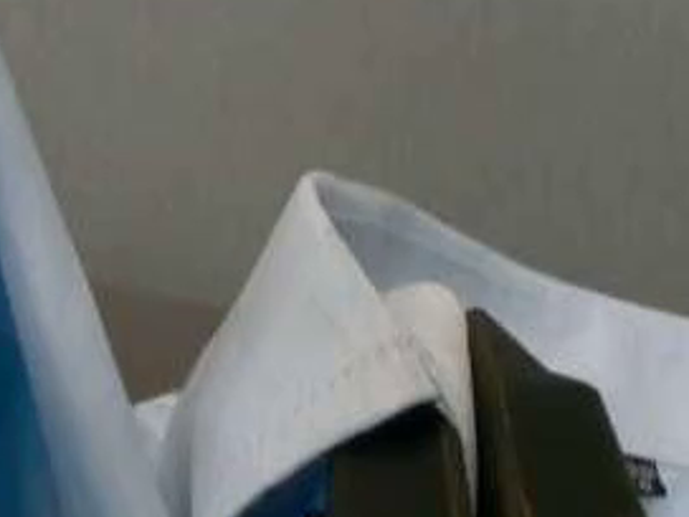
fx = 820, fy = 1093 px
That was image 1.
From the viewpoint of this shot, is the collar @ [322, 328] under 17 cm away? Yes
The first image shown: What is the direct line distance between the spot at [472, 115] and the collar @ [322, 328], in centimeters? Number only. 26.5
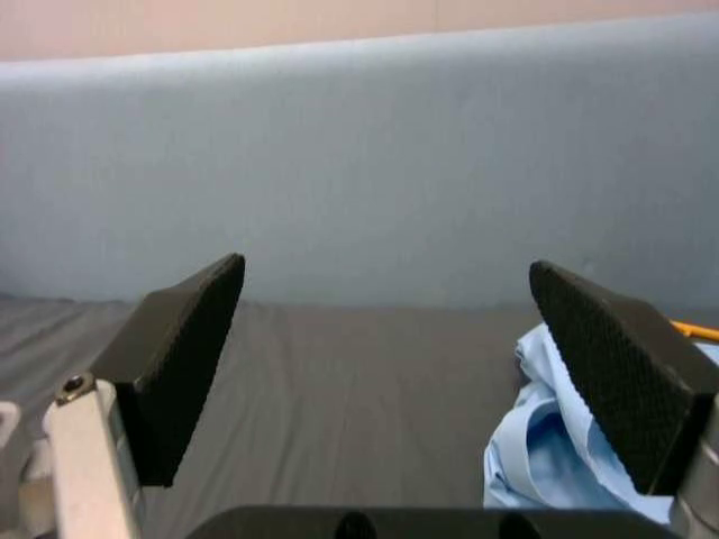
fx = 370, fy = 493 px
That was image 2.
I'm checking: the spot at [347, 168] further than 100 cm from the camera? No
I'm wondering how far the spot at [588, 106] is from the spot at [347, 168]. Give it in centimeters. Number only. 41.9
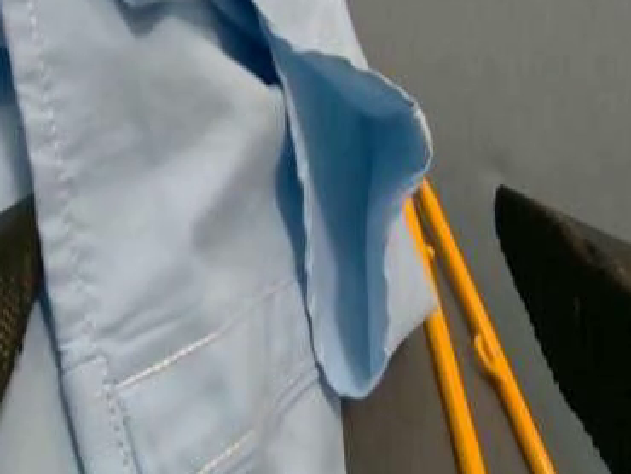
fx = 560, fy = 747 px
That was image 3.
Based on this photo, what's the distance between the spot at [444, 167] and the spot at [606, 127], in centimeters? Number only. 11.9
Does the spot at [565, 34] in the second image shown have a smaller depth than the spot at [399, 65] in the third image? No
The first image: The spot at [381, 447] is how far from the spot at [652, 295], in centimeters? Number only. 33.9
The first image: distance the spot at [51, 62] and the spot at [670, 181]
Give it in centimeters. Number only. 28.3
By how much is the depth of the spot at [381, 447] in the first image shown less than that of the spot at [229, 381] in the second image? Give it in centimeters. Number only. 40.8
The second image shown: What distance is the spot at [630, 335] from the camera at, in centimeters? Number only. 8.4
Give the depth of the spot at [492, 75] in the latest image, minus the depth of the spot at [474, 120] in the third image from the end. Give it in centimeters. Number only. 10.2
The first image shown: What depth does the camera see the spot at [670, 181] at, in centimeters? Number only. 39.1
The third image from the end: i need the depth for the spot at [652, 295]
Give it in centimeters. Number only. 41.3
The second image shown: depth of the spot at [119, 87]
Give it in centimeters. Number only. 65.2
